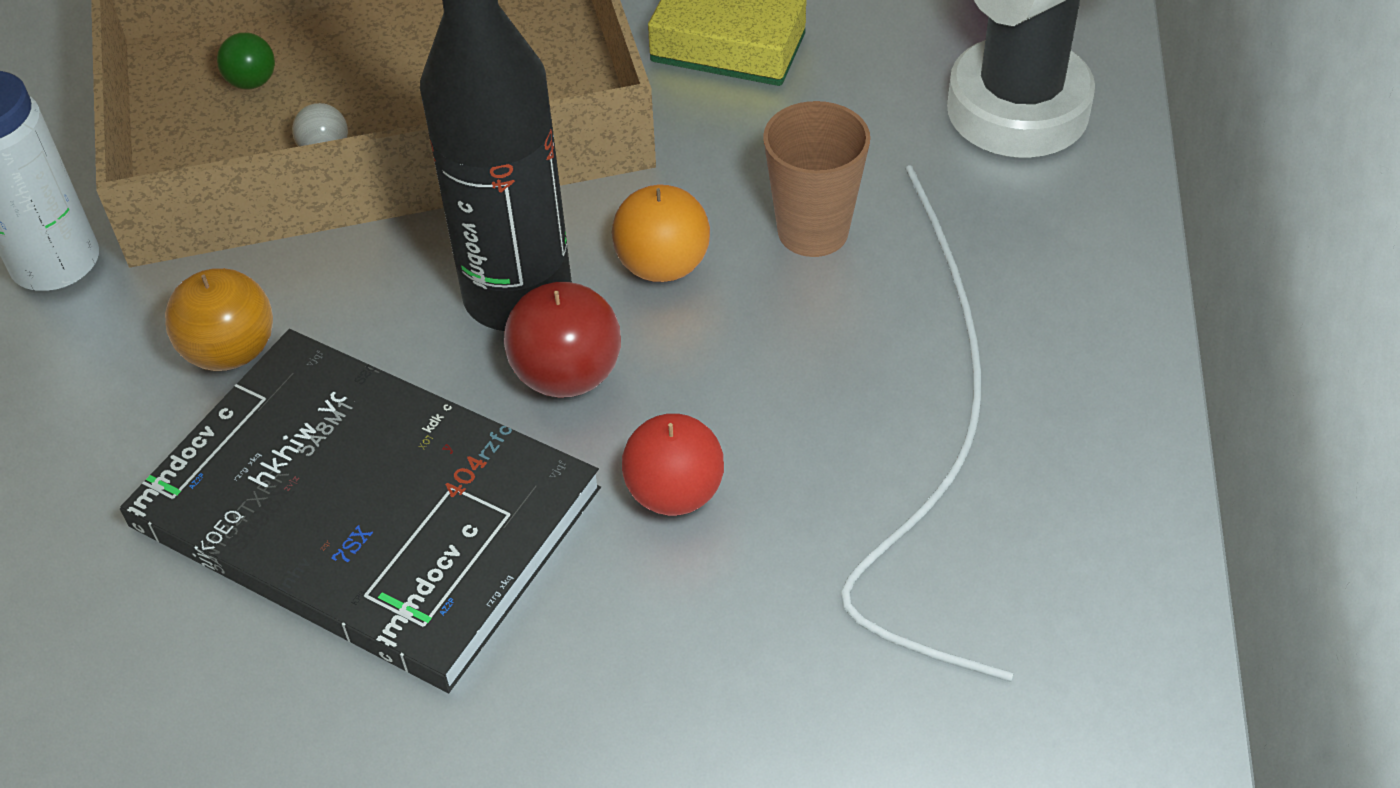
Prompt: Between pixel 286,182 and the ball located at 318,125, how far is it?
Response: 3 inches.

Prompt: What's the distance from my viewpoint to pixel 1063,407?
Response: 42 inches.

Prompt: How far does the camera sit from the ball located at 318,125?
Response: 47 inches.

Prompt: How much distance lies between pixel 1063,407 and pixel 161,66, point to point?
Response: 29 inches.

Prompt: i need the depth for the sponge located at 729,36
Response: 49 inches.

